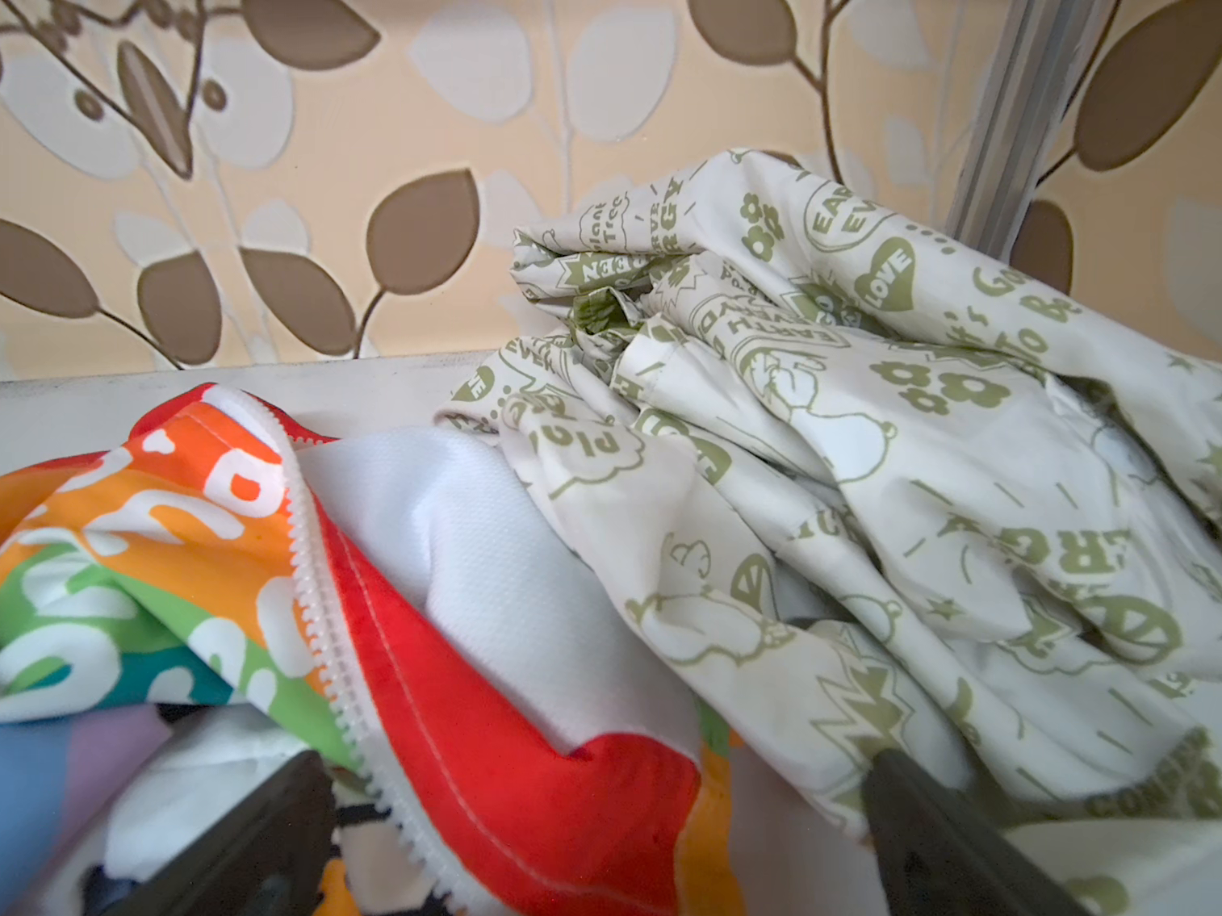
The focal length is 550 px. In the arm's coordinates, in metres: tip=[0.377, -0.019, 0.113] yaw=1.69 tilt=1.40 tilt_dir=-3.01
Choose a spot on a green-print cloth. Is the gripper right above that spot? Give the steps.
Green-print cloth: pixel (816, 428)
Spot straight below the gripper: (595, 843)
Offset right in the picture ≈ 0.063 m
Offset up in the picture ≈ 0.084 m
Picture right, in the arm's axes = (cos(yaw), sin(yaw)) = (cos(1.69), sin(1.69)) = (-0.119, 0.993)
Picture up, in the arm's axes = (-sin(yaw), cos(yaw)) = (-0.993, -0.119)
Move = offset right × picture right + offset up × picture up = 0.063 × (-0.119, 0.993) + 0.084 × (-0.993, -0.119) = (-0.091, 0.053) m
Target = tip + move = (0.377, -0.019) + (-0.091, 0.053) = (0.286, 0.034) m
Distance to move = √((-0.091)² + 0.053²) = 0.105 m
Lined up (within 0.02 m)? 0.105 ≥ 0.02, so no
